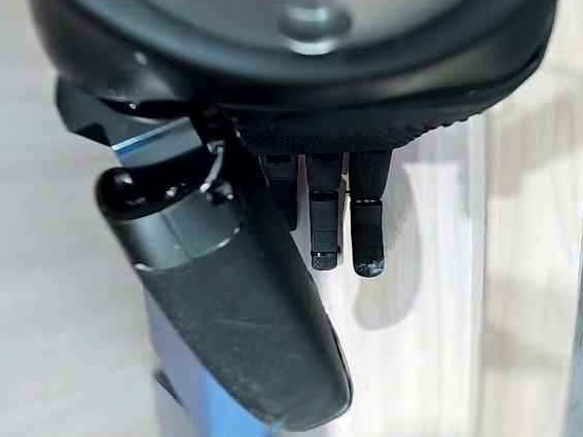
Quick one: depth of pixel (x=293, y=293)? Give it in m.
0.069 meters

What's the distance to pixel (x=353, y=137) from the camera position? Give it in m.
0.068 meters

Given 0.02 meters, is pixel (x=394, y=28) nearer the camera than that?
No

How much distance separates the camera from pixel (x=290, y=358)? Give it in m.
0.071 meters

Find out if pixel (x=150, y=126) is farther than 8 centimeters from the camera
No

